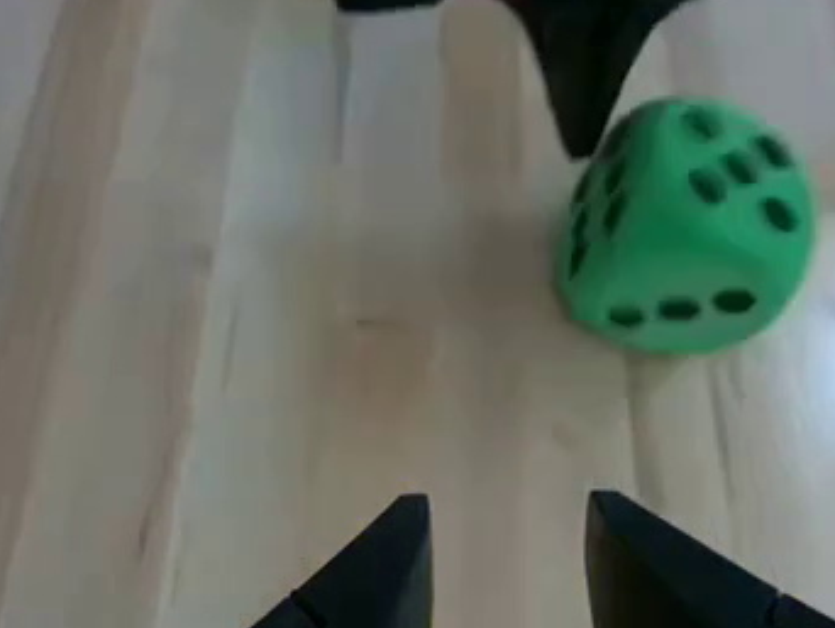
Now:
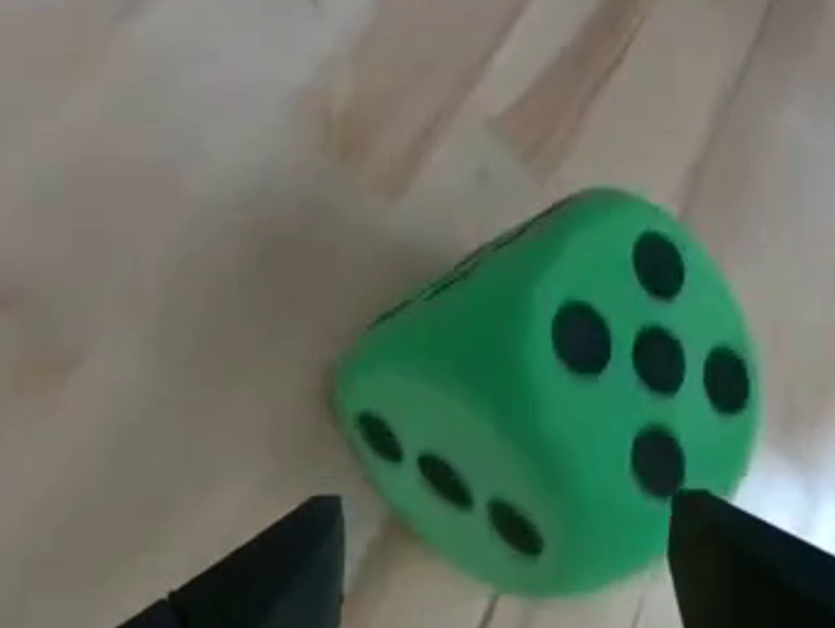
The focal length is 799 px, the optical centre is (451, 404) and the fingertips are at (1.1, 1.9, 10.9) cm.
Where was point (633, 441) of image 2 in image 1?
[762, 212]
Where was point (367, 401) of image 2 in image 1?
[611, 302]
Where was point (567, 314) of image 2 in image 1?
[692, 177]
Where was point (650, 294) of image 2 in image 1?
[712, 138]
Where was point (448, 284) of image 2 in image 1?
[612, 211]
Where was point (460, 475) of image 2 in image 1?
[686, 298]
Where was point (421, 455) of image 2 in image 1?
[657, 306]
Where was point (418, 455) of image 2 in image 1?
[655, 307]
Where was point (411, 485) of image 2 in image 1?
[656, 328]
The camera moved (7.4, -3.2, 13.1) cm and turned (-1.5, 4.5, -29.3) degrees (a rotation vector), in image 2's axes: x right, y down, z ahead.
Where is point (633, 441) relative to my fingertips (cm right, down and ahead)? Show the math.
Match in image 1: (762, 212)
Lens distortion: small
Corrected for the turn = (762, 212) rotated by (1.5, -4.5, 29.3) degrees = (752, 354)
Parallax in x = 752 − 633 = 119 px
Pixels from centre = 752 − 451 = 301 px
Depth = (focal length × move right − pixels from centre × move ahead) / parallax = (799 × 7.4 − 301 × 13.1) / 119 = (5912.6 − 3943.1) / 119 = 1969.5 / 119 = 16.6 cm
Right of the camera = (x − centre x) × depth / focal length = (633 − 451) × 16.6 / 799 = 3.8 cm
Down from the camera = (y − centre y) × depth / focal length = (441 − 404) × 16.6 / 799 = 0.8 cm
From the fingertips = (right, down, depth) − fingertips = (3.8, 0.8, 16.6) − (1.1, 1.9, 10.9) = (2.7, -1.1, 5.7) cm
Would closing now pinch that exact spot? no
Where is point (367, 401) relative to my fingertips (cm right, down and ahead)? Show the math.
Match in image 1: (611, 302)
Lens distortion: small
Corrected for the turn = (611, 302) rotated by (1.5, -4.5, 29.3) degrees = (584, 358)
Parallax in x = 584 − 367 = 217 px
Pixels from centre = 584 − 451 = 133 px
Depth = (focal length × move right − pixels from centre × move ahead) / parallax = (799 × 7.4 − 133 × 13.1) / 217 = (5912.6 − 1742.3) / 217 = 4170.3 / 217 = 19.2 cm
Right of the camera = (x − centre x) × depth / focal length = (367 − 451) × 19.2 / 799 = -2.0 cm
Down from the camera = (y − centre y) × depth / focal length = (401 − 404) × 19.2 / 799 = -0.1 cm
From the fingertips = (right, down, depth) − fingertips = (-2.0, -0.1, 19.2) − (1.1, 1.9, 10.9) = (-3.1, -2.0, 8.3) cm
Would closing now pinch that exact spot? no
